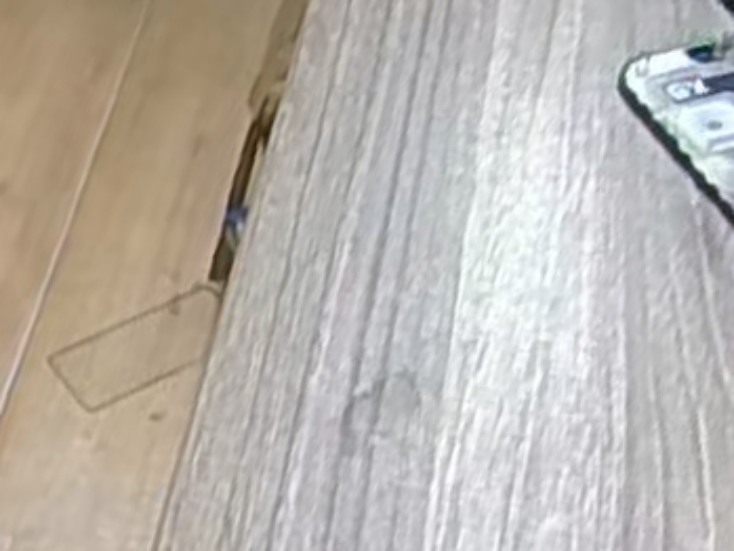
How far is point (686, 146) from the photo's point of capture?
30.5 centimetres

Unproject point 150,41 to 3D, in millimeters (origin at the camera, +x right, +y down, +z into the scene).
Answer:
(-208, -225, 1515)

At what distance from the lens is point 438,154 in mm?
301

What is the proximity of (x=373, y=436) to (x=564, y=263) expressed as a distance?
0.052 metres

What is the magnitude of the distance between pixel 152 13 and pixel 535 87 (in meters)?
1.291

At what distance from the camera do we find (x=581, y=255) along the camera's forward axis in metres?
0.284

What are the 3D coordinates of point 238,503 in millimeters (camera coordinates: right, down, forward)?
(-20, 35, 244)

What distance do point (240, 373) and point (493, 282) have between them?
0.158ft

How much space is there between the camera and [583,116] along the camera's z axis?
0.311 m

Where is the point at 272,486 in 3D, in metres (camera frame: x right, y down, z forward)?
(-0.015, 0.033, 0.246)

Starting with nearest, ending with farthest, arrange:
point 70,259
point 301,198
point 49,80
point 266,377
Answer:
point 266,377, point 301,198, point 70,259, point 49,80

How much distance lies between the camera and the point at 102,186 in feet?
4.529

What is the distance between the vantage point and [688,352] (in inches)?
10.62

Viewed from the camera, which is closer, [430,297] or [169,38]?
[430,297]

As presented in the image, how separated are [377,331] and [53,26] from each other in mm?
1348

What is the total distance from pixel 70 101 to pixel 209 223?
261 mm

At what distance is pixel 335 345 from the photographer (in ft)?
0.877

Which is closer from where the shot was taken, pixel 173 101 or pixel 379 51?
pixel 379 51

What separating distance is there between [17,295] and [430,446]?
1074mm

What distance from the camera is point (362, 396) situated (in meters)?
0.259

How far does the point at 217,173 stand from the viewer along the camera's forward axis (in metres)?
1.320

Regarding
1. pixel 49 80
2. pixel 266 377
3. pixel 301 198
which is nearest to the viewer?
pixel 266 377

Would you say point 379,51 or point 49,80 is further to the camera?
point 49,80
